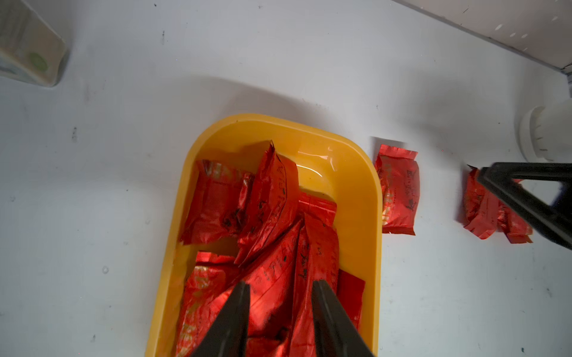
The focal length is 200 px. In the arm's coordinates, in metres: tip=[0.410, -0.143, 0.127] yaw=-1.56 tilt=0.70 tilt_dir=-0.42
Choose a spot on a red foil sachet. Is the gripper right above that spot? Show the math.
Red foil sachet: at (396, 165)
Going straight down, the gripper lands at: (253, 255)
Gap right in the picture ≈ 0.183 m
Gap up in the picture ≈ 0.085 m
Picture right, in the arm's axes = (cos(yaw), sin(yaw)) = (cos(-1.56), sin(-1.56)) = (0.011, -1.000)
Picture up, in the arm's axes = (-sin(yaw), cos(yaw)) = (1.000, 0.011)
Move = gap right * picture right + gap up * picture up = 0.183 * (0.011, -1.000) + 0.085 * (1.000, 0.011) = (0.087, -0.182) m
Target = tip + move = (0.410, -0.143) + (0.087, -0.182) = (0.497, -0.325) m
Length of the move = sqrt(0.087^2 + (-0.182)^2) = 0.202 m
Lined up (within 0.02 m)? 0.202 >= 0.02, so no
